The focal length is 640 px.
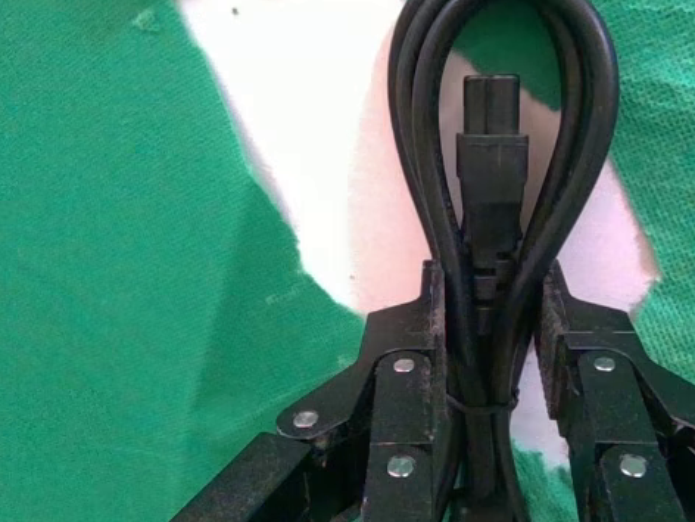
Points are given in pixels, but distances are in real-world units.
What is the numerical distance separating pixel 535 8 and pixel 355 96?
0.193 ft

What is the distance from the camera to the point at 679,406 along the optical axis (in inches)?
4.12

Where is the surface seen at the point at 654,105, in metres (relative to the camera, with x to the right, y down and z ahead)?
(0.076, -0.039, 0.151)

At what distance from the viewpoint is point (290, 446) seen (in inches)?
4.18

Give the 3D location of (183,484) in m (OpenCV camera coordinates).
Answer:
(-0.061, 0.085, 0.254)

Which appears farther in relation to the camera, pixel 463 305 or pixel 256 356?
pixel 256 356

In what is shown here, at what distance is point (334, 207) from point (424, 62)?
0.196 feet

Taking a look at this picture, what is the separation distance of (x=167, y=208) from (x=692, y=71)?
0.164 meters

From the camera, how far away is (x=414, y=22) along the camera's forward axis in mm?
149

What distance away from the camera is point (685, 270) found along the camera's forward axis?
0.517ft

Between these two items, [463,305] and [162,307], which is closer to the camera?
[463,305]

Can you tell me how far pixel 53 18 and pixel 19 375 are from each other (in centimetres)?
13.7

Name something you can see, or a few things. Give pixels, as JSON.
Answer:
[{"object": "power cord", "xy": [498, 137]}]

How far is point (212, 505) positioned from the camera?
0.096 meters

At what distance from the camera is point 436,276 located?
5.98 inches

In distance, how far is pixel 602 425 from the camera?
0.098 metres

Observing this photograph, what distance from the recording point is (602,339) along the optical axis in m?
0.124
